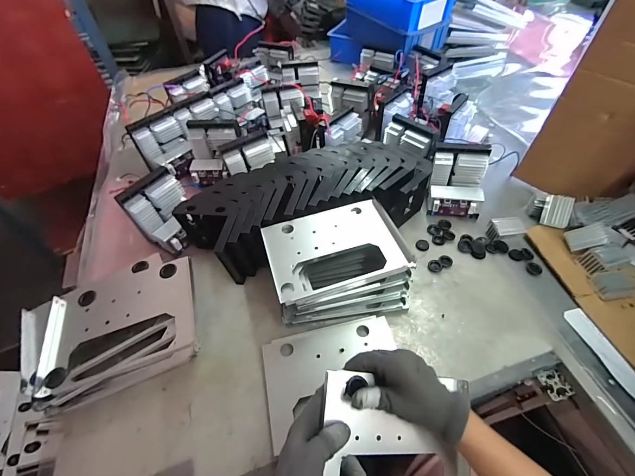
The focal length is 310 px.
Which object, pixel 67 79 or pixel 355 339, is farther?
pixel 67 79

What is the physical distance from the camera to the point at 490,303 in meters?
0.514

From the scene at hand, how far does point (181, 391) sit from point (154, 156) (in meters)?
0.518

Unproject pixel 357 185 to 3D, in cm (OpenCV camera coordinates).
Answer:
(7.3, -9.3, 55.5)

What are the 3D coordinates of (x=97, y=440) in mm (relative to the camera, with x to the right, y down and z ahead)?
(-286, 266, 411)

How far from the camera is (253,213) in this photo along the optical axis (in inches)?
20.67

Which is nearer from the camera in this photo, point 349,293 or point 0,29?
point 349,293

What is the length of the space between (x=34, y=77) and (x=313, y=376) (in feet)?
4.142

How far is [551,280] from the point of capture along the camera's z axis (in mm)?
529

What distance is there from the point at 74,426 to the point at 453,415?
19.14 inches

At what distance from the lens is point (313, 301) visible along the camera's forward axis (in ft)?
1.495

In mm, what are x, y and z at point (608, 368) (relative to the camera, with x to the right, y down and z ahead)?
(433, 195, 427)

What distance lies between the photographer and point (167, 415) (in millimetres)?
427

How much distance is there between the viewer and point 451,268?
1.831ft

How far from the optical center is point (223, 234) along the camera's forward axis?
502mm

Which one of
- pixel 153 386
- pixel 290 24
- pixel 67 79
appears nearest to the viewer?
pixel 153 386

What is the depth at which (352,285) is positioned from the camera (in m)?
0.463

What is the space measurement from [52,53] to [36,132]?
0.904ft

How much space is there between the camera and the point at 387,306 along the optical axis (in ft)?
1.632

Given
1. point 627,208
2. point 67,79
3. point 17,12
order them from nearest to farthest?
point 627,208 → point 17,12 → point 67,79

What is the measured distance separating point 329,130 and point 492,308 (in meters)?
0.463

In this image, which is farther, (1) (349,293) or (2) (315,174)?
(2) (315,174)

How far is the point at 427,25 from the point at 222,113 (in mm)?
631
